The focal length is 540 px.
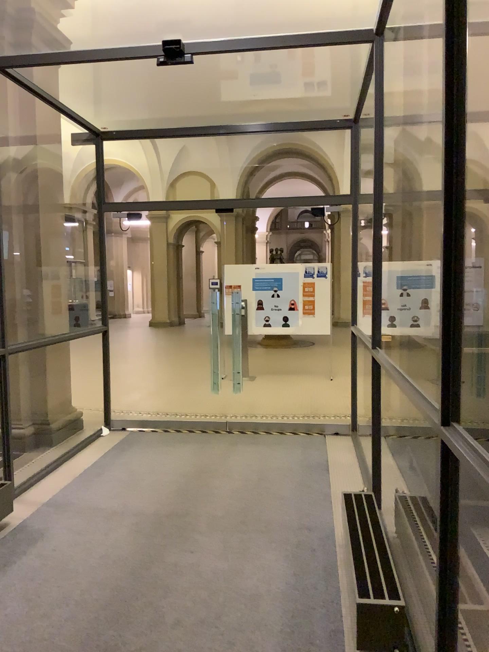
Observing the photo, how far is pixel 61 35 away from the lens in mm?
3553

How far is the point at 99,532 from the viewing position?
3471 mm

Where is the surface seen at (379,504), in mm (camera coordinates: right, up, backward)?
(793, -1081, -3152)

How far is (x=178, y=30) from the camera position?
3.55m

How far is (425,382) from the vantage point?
7.74 ft

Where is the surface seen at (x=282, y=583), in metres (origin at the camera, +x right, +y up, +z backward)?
(0.21, -1.40, -2.86)

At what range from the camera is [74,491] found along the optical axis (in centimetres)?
412

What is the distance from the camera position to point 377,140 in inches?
141

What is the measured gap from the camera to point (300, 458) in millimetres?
4832

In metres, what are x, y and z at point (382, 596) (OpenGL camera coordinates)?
(0.59, -1.18, -2.30)

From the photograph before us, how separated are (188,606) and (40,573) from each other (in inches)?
35.8

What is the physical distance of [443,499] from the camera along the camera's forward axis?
69.7 inches

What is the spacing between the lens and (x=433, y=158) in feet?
16.4

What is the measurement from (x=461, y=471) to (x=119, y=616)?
181 cm

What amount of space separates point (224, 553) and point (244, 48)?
328cm
